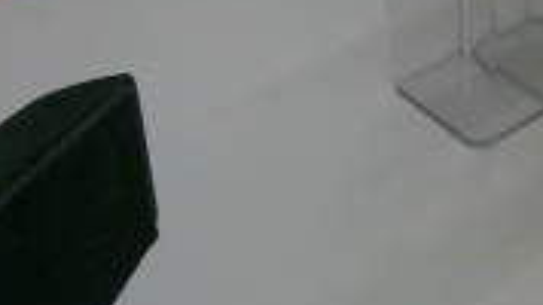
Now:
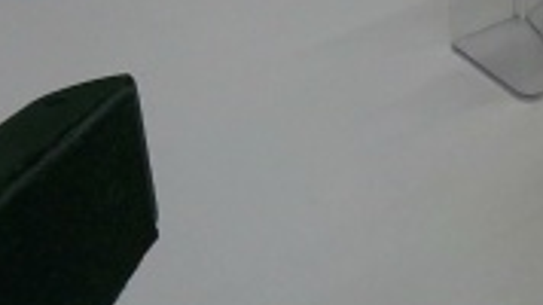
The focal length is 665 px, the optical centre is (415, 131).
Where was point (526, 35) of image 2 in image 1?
[473, 72]
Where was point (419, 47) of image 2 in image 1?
[361, 88]
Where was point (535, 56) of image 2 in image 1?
[484, 99]
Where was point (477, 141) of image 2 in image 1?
[426, 196]
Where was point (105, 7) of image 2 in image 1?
[17, 56]
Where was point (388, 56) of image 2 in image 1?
[328, 100]
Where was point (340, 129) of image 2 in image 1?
[276, 189]
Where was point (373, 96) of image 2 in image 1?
[313, 147]
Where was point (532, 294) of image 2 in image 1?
out of view
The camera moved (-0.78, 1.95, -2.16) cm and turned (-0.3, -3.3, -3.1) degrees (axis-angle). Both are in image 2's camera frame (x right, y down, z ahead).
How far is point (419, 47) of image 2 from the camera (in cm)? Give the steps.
Match in image 1: (361, 88)
Lens distortion: small
Without the rotation = (361, 88) rotated by (0.3, 3.3, 3.1) degrees = (402, 83)
Parallax in y = 83 - 47 = 36 px
Pixels from centre = 83 - 131 = -48 px
Depth = (focal length × move down - pixels from centre × move ahead) / parallax = (665 × 1.95 - (-48) × (-2.16)) / 36 = (1296.75 - 103.68) / 36 = 1193.07 / 36 = 33.1 cm
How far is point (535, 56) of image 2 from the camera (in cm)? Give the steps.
Match in image 1: (484, 99)
Lens distortion: small
Without the rotation = (484, 99) rotated by (0.3, 3.3, 3.1) degrees = (525, 100)
Parallax in y = 100 - 56 = 44 px
Pixels from centre = 100 - 131 = -31 px
Depth = (focal length × move down - pixels from centre × move ahead) / parallax = (665 × 1.95 - (-31) × (-2.16)) / 44 = (1296.75 - 66.96) / 44 = 1229.79 / 44 = 27.9 cm
